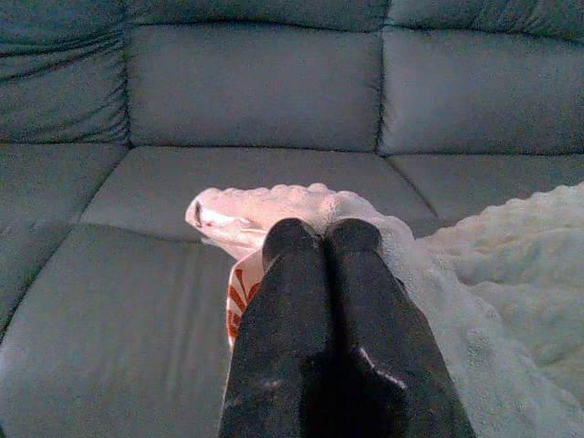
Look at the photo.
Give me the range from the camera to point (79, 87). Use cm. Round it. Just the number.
75

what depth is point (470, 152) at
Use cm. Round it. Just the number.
88

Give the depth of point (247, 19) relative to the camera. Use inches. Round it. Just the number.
32

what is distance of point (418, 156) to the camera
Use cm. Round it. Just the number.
85

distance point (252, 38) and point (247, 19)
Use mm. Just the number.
46

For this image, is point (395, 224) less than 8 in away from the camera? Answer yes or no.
yes

